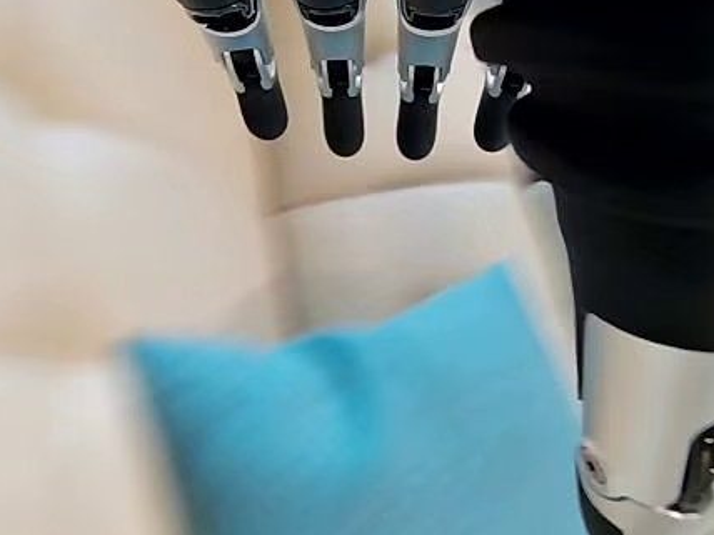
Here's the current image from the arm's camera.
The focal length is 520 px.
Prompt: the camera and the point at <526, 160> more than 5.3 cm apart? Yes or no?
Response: yes

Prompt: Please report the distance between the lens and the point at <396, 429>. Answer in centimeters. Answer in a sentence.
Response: The range from the camera to the point at <396, 429> is 36.3 cm.

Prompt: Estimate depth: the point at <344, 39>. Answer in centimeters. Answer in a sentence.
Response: The point at <344, 39> is at a depth of 15.1 cm.

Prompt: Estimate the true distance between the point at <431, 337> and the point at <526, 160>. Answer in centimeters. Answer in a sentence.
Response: The segment joining the point at <431, 337> and the point at <526, 160> has a length of 36.4 cm.

